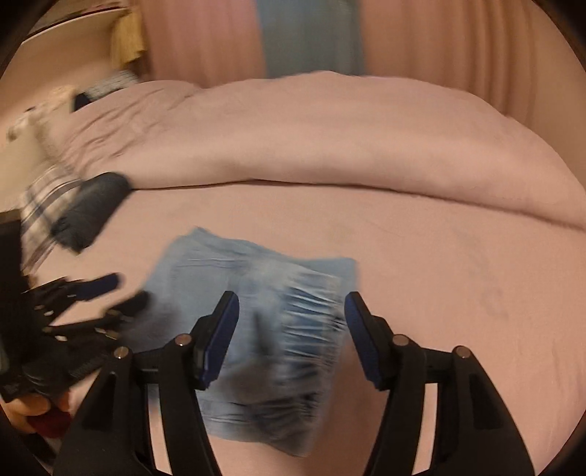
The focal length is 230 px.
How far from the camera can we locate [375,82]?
0.593 metres

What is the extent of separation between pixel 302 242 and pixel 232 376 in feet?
0.542

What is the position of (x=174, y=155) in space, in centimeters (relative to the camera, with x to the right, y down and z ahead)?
(-23.6, -16.9, 38.0)

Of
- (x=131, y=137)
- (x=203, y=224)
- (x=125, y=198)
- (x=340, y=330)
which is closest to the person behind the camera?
(x=340, y=330)

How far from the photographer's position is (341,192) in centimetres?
31.5

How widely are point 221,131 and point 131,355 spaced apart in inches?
16.51

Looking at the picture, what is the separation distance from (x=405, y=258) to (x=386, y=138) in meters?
0.172

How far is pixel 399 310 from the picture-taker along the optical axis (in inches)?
7.23

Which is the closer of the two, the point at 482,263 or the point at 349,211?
the point at 482,263

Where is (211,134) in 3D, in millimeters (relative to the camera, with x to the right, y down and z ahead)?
(-160, -205, 382)

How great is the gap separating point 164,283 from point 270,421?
0.196 m

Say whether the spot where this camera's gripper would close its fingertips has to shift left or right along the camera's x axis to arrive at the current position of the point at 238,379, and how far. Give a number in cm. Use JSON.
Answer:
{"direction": "left", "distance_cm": 4.5}

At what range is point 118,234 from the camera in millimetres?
343

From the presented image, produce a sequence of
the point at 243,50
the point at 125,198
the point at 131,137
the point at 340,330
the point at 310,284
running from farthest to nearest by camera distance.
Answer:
1. the point at 243,50
2. the point at 131,137
3. the point at 125,198
4. the point at 310,284
5. the point at 340,330

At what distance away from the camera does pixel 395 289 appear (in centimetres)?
19.9

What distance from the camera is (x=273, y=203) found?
322 millimetres

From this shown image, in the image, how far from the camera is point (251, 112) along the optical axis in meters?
0.494

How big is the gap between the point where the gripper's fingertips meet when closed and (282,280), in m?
0.089

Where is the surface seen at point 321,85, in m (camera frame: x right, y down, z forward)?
(0.095, -0.527, 0.626)

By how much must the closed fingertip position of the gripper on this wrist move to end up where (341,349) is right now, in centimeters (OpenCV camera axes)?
(3.9, 5.4, 3.8)

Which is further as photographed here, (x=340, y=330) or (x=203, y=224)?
(x=203, y=224)

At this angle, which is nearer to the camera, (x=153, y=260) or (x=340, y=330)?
(x=340, y=330)

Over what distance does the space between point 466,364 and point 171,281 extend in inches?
10.98

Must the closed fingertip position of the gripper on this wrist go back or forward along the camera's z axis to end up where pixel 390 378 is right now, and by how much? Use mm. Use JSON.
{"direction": "back", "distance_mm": 68}

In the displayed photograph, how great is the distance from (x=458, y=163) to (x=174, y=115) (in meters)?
0.942

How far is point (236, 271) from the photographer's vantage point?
0.236 meters

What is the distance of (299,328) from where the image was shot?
18.0cm
